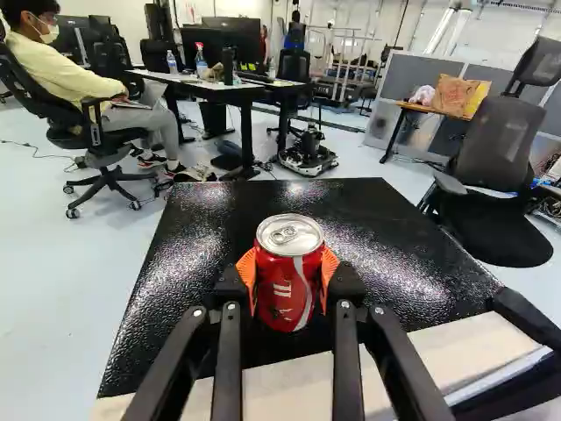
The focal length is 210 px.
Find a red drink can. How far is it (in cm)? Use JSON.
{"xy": [287, 284], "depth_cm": 17.1}
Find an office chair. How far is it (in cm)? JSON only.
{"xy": [500, 145], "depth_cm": 106.1}
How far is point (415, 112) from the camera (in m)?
2.801
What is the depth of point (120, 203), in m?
1.610
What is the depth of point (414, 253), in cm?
31.6
